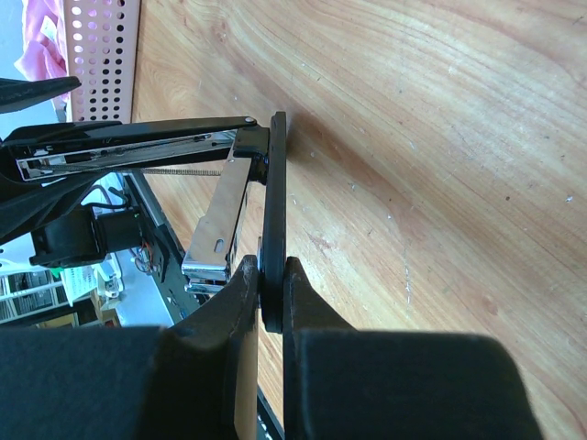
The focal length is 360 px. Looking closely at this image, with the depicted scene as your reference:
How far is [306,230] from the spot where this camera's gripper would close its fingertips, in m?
0.108

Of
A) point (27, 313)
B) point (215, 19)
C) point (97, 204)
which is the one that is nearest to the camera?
point (215, 19)

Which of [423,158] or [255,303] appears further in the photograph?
[423,158]

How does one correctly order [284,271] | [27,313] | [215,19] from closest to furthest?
[284,271]
[215,19]
[27,313]

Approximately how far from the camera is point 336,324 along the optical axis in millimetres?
80

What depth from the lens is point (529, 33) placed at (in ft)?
0.422

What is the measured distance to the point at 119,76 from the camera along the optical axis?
47.8cm

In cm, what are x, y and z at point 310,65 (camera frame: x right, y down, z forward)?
(1.2, -9.4, 22.0)

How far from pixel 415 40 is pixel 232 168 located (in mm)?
108

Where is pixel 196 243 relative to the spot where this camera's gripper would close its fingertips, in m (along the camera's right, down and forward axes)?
(-0.032, -0.009, -0.004)

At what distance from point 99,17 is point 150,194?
0.793 ft

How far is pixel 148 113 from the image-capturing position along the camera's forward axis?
0.481 meters

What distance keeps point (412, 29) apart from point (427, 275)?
119mm

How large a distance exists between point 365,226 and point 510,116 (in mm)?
94

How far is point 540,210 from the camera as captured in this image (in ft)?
0.447

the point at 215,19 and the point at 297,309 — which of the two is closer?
the point at 297,309

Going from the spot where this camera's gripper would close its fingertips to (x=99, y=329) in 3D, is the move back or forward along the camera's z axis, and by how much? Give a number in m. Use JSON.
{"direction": "back", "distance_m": 0.115}

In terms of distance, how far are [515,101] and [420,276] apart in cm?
9.2

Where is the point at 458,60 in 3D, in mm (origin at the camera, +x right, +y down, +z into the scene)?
(71, -67, 150)

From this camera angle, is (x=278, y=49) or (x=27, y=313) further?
(x=27, y=313)

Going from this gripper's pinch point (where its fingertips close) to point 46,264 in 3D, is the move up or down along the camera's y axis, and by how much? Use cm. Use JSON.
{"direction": "down", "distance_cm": 4.4}

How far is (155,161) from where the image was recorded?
0.233m

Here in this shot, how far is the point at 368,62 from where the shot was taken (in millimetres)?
186

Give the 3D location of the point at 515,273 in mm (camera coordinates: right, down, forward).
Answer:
(94, 23, 148)

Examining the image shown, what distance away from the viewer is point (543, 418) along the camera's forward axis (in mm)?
150

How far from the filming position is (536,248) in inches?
5.52

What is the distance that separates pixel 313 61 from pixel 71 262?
0.452 meters
